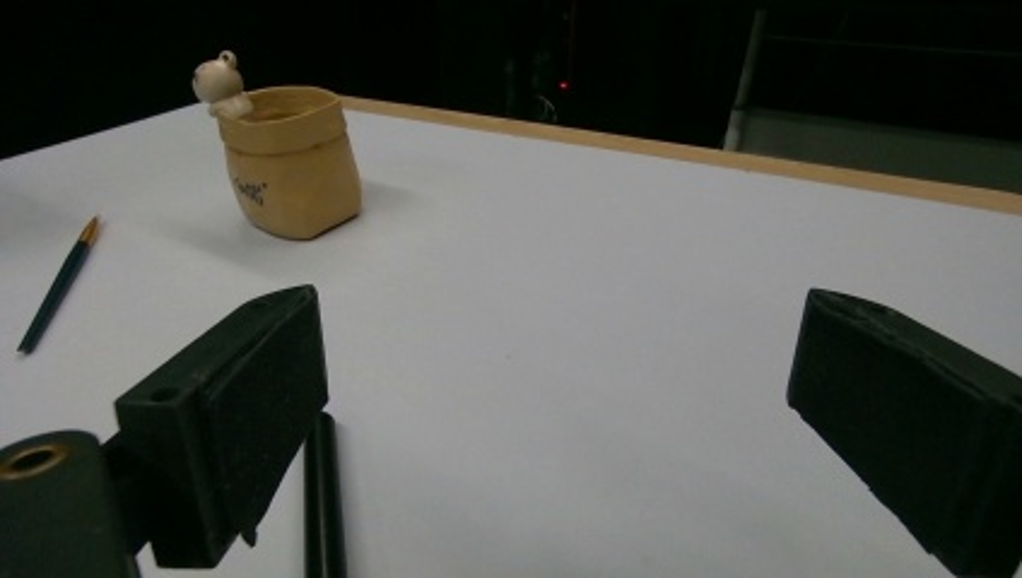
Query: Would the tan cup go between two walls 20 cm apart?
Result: yes
